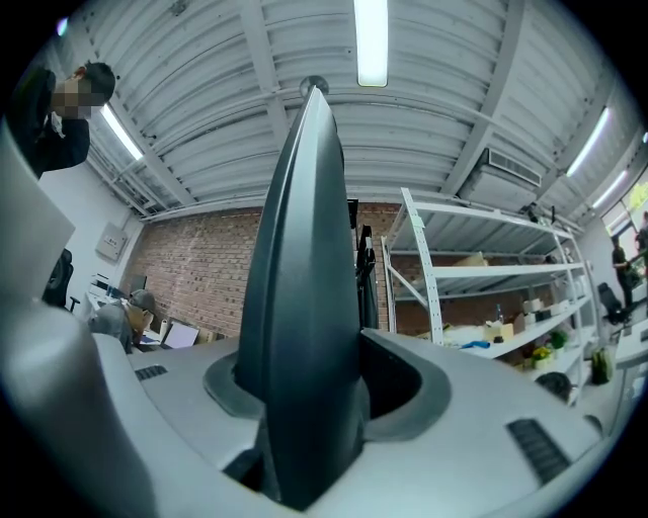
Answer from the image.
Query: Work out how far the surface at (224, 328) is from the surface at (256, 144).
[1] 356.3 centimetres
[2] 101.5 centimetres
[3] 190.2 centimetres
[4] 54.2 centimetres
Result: [3] 190.2 centimetres
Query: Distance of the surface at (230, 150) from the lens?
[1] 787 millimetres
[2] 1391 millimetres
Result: [2] 1391 millimetres
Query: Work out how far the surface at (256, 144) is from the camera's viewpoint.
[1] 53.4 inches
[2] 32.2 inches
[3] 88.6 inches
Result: [1] 53.4 inches
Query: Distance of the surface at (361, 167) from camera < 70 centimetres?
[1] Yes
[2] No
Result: [2] No
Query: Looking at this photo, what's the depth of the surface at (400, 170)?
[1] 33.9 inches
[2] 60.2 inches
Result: [2] 60.2 inches
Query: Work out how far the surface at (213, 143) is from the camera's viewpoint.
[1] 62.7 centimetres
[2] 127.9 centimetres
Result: [2] 127.9 centimetres
